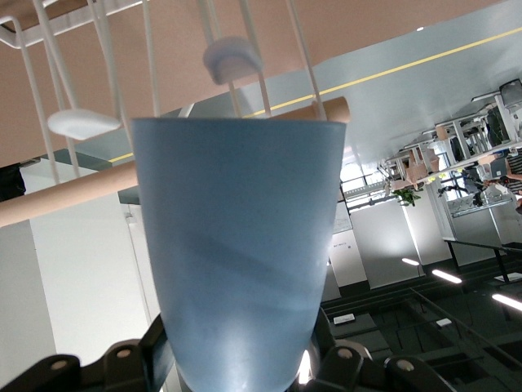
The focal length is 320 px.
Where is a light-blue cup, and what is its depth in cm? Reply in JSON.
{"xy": [237, 246], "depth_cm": 9.6}
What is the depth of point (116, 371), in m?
0.101
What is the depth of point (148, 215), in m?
0.105
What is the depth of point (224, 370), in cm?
11.3
